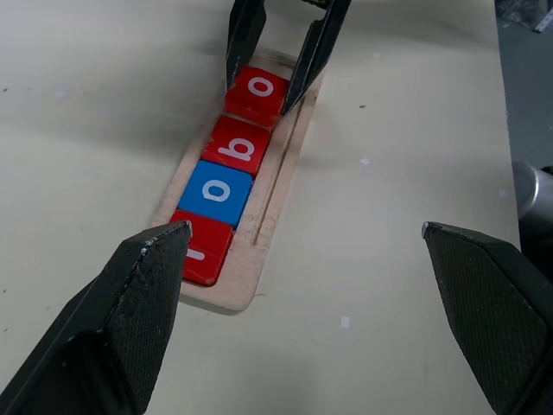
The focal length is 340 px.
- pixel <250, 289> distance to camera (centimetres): 16.1
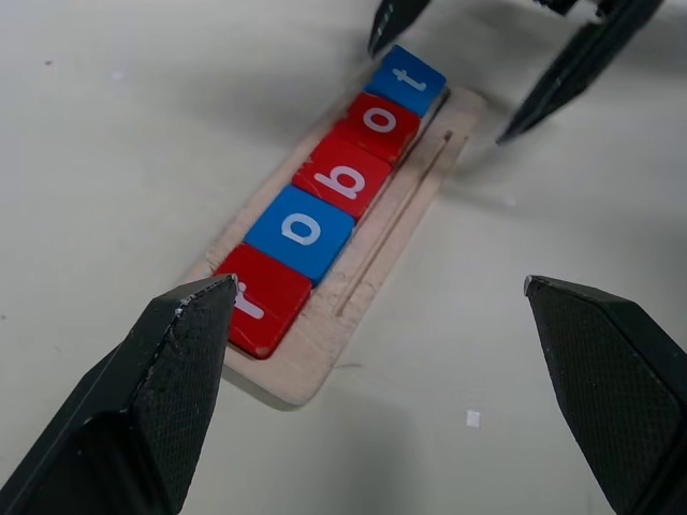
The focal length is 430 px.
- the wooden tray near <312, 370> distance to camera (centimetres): 13.8
